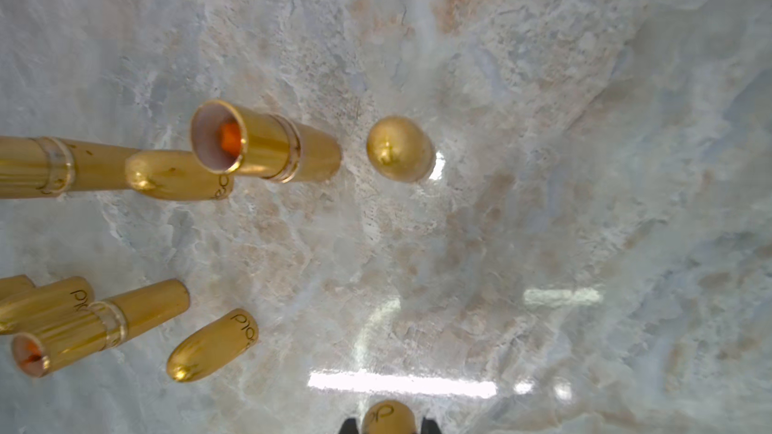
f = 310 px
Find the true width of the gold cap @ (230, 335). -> 1.8 cm
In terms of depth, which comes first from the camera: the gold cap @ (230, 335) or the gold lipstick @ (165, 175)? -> The gold lipstick
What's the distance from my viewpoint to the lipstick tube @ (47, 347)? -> 11.0 cm
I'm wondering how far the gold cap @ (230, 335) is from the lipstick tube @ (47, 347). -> 5.8 cm
